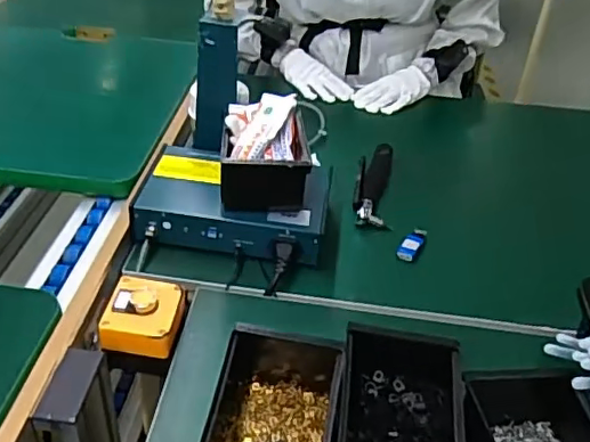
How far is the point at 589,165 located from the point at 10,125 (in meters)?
1.832

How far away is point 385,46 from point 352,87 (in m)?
0.112

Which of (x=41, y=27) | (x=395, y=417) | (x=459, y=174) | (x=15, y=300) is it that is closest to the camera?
(x=395, y=417)

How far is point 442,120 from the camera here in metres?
1.263

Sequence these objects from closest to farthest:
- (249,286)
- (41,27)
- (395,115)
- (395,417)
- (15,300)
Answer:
1. (395,417)
2. (15,300)
3. (249,286)
4. (395,115)
5. (41,27)

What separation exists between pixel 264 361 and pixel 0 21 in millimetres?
1886

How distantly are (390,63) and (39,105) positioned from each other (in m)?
1.476

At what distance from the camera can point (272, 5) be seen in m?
1.183

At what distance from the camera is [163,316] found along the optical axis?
0.643 meters

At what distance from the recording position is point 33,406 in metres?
0.551

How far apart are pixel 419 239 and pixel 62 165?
70.96 inches

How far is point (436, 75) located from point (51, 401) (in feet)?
2.963

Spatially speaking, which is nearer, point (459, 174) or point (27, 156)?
point (459, 174)

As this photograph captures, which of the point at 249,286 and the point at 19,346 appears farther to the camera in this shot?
the point at 249,286

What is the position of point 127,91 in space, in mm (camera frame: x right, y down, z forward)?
(-620, -479, 2324)

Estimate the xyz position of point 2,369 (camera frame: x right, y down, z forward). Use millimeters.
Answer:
(-281, 143, 599)

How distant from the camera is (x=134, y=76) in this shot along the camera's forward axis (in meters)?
2.319

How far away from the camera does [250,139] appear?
0.766 m

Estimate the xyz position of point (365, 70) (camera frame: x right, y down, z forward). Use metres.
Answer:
(0.132, -0.282, 1.193)

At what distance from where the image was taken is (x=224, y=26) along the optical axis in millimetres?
843

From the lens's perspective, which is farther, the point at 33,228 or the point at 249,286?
the point at 33,228

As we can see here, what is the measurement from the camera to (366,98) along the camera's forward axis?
1.134 metres

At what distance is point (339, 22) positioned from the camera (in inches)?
46.10
